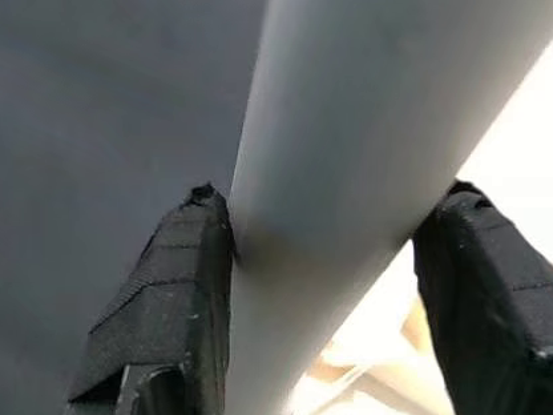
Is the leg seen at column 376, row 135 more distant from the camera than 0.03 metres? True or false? True
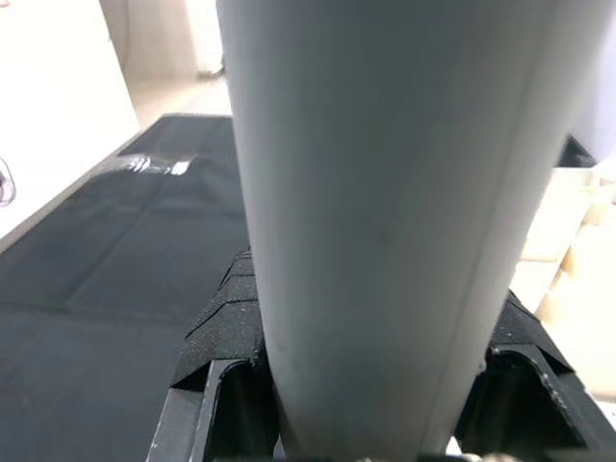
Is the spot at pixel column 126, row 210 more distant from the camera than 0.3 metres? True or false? True
